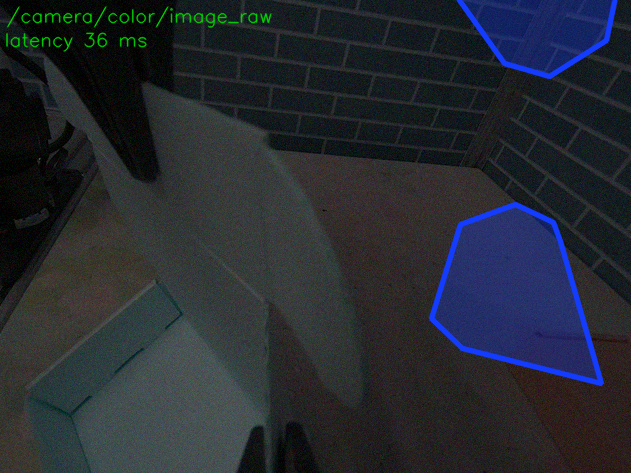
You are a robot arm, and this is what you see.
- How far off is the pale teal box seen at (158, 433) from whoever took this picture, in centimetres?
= 20.5
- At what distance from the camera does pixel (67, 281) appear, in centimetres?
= 30.4
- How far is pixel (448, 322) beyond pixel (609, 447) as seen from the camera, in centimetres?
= 11.6
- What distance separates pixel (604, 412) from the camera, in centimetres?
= 28.8
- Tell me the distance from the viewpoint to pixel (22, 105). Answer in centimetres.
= 27.4
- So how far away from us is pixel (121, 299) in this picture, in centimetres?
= 30.4
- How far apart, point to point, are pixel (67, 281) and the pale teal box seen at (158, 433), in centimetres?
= 19.3
